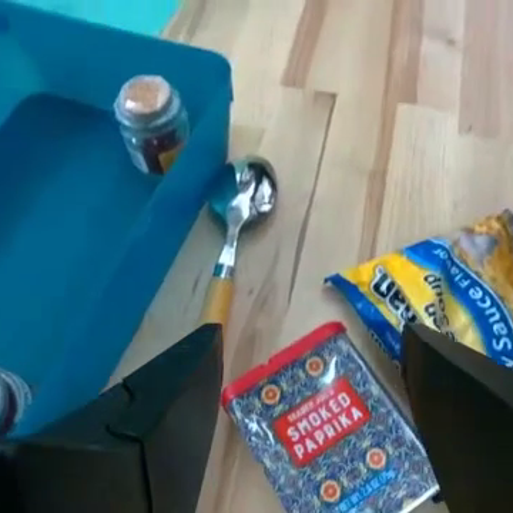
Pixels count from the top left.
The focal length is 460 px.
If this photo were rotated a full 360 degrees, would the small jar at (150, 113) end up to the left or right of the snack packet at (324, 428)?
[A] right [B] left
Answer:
[B]
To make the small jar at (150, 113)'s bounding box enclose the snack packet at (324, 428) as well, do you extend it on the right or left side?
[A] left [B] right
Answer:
[B]
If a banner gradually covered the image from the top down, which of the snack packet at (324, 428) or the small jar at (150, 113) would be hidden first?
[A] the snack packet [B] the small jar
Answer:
[B]
